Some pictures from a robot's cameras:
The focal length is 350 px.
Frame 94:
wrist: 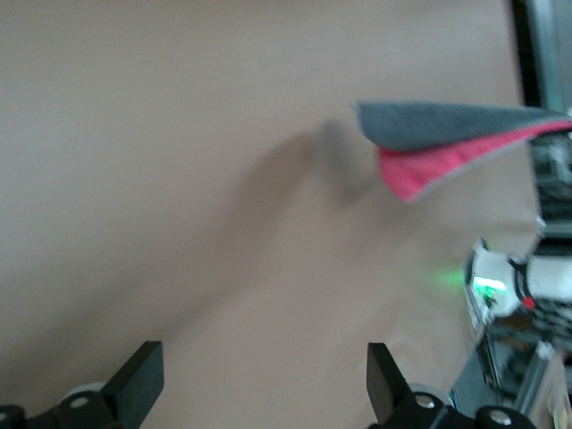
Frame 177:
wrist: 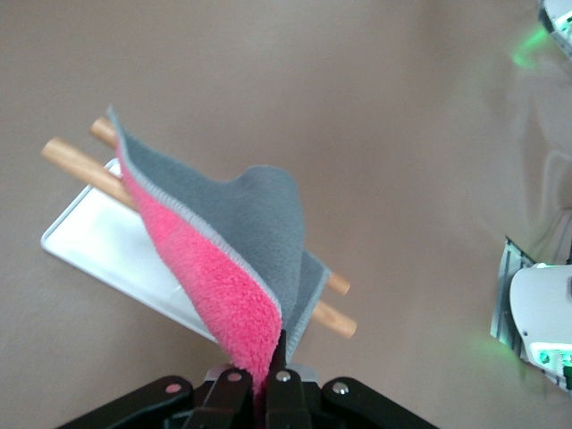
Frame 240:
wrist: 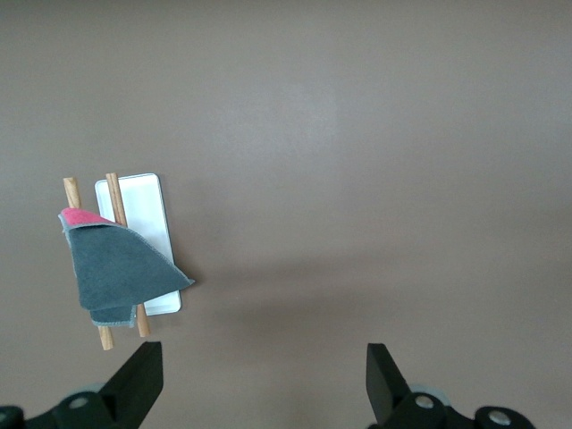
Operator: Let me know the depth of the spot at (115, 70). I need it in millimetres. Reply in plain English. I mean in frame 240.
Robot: Maybe 554 millimetres.
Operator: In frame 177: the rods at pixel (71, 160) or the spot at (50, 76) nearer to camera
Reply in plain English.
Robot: The rods at pixel (71, 160) is the nearer one.
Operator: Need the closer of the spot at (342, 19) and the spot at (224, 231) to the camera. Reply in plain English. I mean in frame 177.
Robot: The spot at (224, 231) sits closer.
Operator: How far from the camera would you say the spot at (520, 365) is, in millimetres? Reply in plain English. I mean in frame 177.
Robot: Estimated at 543 millimetres.
